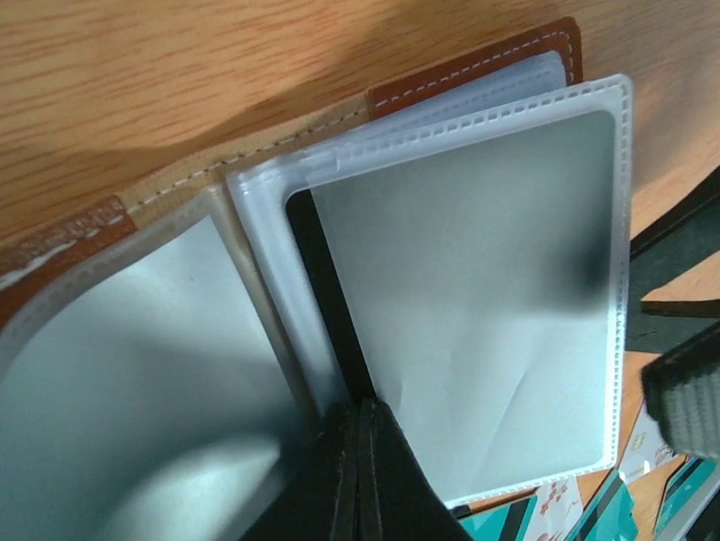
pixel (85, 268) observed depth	2.4 in
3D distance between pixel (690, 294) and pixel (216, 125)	8.5 in
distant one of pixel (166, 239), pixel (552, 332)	Pixel (552, 332)
